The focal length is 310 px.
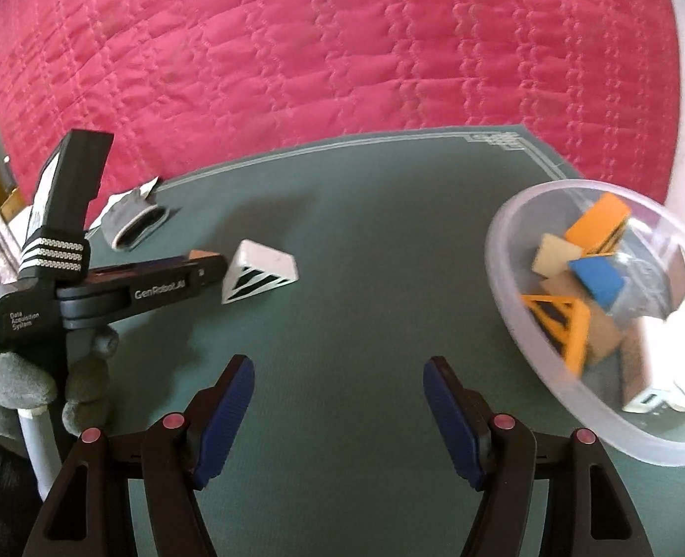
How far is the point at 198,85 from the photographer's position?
1.238ft

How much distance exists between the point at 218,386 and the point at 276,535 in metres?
0.079

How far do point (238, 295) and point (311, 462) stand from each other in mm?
127

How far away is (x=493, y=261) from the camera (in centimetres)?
14.9

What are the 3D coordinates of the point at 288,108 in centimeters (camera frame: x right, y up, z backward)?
(-8.2, 26.1, -41.1)

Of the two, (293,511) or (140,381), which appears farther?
(140,381)

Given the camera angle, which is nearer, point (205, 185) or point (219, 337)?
point (219, 337)

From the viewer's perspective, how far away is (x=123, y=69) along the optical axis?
335 millimetres

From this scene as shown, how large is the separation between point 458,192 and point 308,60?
0.989ft

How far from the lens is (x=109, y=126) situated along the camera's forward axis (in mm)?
403

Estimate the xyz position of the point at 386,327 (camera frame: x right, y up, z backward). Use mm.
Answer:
(25, -28, -173)

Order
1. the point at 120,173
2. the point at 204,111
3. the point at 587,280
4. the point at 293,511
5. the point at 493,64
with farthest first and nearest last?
1. the point at 120,173
2. the point at 204,111
3. the point at 493,64
4. the point at 587,280
5. the point at 293,511

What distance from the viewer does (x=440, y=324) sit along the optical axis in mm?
166

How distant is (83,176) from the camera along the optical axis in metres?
0.102

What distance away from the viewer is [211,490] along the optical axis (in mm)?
114

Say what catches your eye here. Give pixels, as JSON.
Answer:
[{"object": "clear bowl", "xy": [509, 261]}]

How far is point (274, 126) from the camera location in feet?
1.411

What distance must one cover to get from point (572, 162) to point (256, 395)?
23.45 inches
